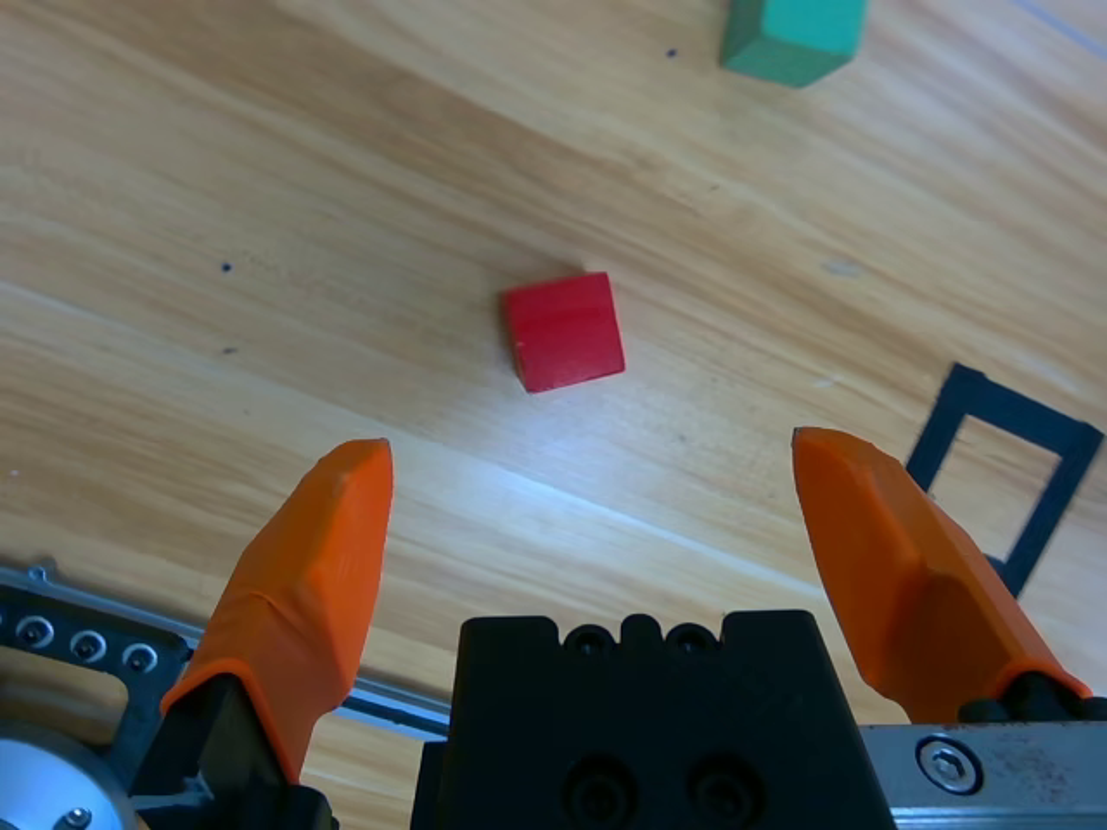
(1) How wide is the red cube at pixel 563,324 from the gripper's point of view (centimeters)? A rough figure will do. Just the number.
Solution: 4
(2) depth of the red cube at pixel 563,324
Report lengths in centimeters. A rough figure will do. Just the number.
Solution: 26
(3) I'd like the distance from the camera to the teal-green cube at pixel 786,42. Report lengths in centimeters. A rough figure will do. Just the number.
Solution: 25
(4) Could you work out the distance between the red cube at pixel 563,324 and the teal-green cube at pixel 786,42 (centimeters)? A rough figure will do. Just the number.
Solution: 14
